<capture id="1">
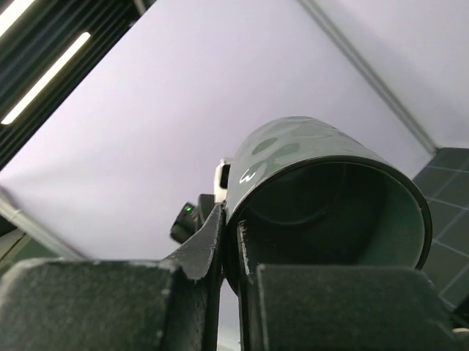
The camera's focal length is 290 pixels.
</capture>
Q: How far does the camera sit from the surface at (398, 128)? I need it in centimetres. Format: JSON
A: {"answer_cm": 93.1}
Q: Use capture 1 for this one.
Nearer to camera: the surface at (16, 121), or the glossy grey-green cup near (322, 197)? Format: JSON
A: {"answer": "glossy grey-green cup near (322, 197)"}
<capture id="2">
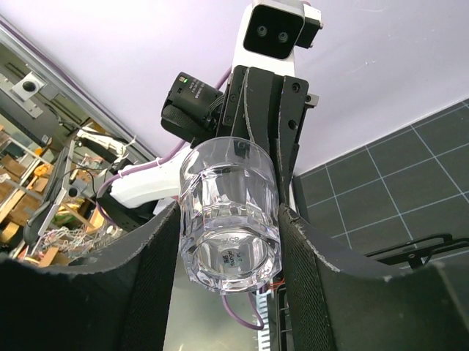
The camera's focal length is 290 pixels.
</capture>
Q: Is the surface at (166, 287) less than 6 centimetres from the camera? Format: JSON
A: {"answer": false}
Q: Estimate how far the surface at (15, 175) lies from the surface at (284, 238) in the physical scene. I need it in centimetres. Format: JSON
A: {"answer_cm": 452.6}
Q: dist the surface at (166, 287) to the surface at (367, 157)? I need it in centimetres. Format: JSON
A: {"answer_cm": 67.4}
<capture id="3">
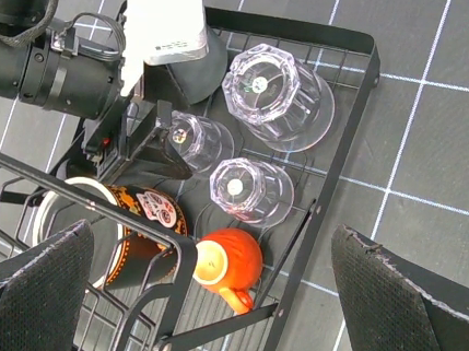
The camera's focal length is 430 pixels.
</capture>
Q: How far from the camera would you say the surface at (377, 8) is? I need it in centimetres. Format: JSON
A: {"answer_cm": 43.5}
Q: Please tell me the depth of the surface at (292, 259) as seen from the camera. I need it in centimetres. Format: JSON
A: {"answer_cm": 43.2}
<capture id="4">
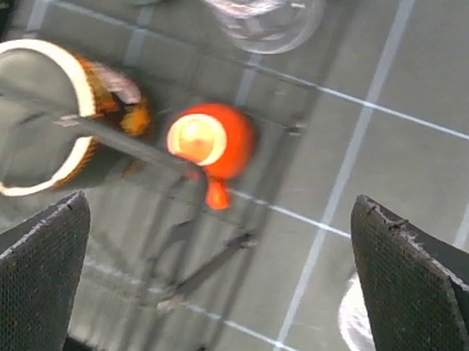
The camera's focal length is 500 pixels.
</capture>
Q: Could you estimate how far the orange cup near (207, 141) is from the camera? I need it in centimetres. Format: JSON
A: {"answer_cm": 35.5}
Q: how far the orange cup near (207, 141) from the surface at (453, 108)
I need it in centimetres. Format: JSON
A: {"answer_cm": 20.4}
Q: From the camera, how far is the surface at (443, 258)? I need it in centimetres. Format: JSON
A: {"answer_cm": 9.8}
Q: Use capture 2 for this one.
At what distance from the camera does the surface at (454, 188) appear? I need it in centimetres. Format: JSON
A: {"answer_cm": 52.3}
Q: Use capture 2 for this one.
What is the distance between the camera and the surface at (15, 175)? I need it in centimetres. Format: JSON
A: {"answer_cm": 364.6}
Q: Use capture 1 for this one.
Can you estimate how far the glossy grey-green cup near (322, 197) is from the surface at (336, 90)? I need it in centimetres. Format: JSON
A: {"answer_cm": 78.0}
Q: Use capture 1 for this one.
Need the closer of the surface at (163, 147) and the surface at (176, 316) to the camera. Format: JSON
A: {"answer": "surface at (176, 316)"}
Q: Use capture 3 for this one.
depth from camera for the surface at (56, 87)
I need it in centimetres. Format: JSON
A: {"answer_cm": 28.8}
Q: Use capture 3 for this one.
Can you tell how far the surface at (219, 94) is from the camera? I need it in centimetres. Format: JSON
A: {"answer_cm": 48.8}
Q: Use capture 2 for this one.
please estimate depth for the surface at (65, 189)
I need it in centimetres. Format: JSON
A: {"answer_cm": 69.1}
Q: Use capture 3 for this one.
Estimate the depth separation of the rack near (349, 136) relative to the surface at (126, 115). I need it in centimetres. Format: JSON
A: {"answer_cm": 7.5}
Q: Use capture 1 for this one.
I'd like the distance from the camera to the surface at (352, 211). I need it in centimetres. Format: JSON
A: {"answer_cm": 18.0}
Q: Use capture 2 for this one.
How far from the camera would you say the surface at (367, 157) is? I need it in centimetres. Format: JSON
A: {"answer_cm": 68.9}
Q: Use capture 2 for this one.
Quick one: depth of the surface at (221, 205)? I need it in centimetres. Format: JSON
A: {"answer_cm": 13.5}
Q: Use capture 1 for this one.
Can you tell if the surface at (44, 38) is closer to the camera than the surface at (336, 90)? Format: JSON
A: {"answer": false}
